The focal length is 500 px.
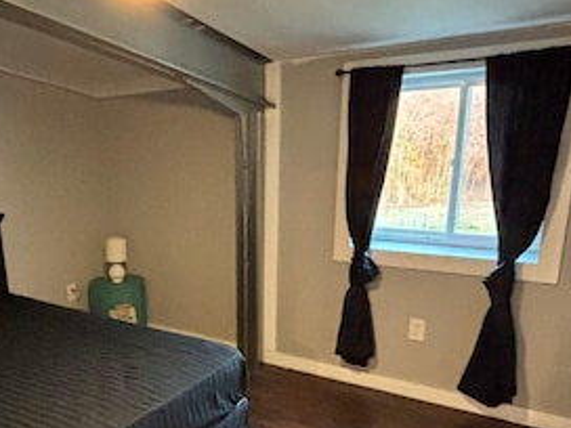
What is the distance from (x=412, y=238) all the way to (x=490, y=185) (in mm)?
491

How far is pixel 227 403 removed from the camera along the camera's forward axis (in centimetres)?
200

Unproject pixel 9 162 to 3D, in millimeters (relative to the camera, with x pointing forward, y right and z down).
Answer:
(3097, -1854, -347)

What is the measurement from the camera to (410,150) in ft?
10.7

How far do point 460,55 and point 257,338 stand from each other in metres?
2.00

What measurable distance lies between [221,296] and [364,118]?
1559mm

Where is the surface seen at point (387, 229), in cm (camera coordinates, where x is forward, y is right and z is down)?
(334, 57, 14)

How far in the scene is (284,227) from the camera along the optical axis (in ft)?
11.3

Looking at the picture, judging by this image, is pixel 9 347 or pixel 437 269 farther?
pixel 437 269

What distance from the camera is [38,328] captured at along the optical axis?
7.38 feet

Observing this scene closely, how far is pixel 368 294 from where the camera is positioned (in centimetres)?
324

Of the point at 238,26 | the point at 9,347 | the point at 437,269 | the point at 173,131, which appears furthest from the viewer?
the point at 173,131

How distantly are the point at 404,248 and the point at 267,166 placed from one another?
100 centimetres

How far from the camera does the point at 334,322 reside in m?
3.36

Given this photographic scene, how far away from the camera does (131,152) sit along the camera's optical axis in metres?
3.84

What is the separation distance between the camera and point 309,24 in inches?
104

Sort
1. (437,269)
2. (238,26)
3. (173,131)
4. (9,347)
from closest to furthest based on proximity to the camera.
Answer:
(9,347) < (238,26) < (437,269) < (173,131)

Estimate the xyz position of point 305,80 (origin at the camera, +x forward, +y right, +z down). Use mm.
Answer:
(3336, 62, -771)

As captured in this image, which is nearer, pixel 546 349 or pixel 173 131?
pixel 546 349

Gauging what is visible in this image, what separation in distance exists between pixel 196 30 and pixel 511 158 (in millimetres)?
1688

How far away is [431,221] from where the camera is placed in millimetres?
3251

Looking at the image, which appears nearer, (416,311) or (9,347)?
(9,347)

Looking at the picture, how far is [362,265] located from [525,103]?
1.10 metres
